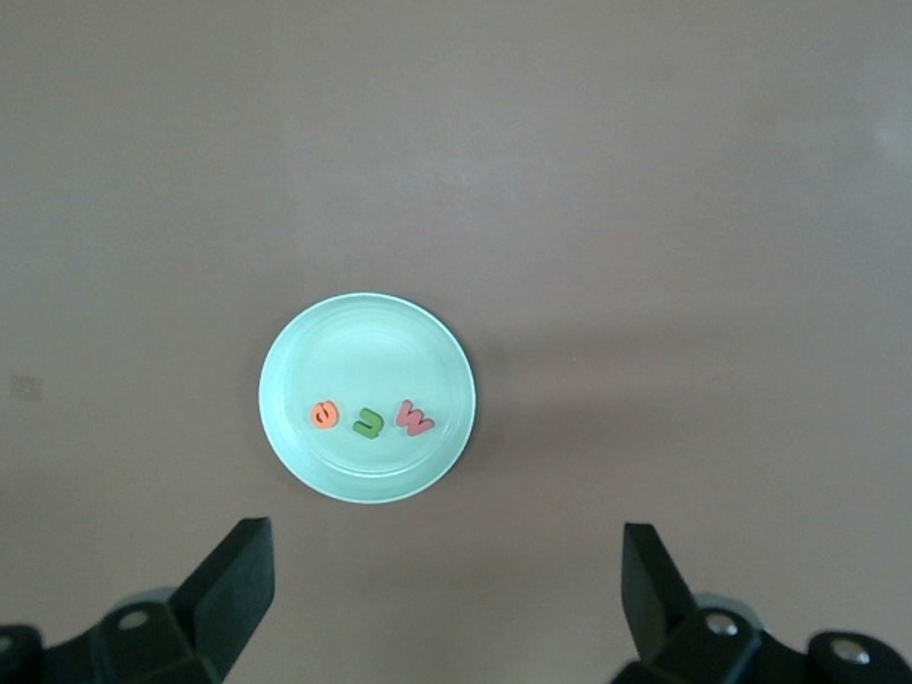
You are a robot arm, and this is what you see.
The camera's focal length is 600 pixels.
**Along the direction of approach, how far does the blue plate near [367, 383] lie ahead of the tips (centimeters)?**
39.8

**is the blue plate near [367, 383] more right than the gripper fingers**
Nope.

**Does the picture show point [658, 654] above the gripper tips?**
Nope.

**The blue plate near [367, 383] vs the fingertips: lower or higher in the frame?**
Higher.

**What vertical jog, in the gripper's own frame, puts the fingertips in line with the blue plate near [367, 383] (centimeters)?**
down 4.9

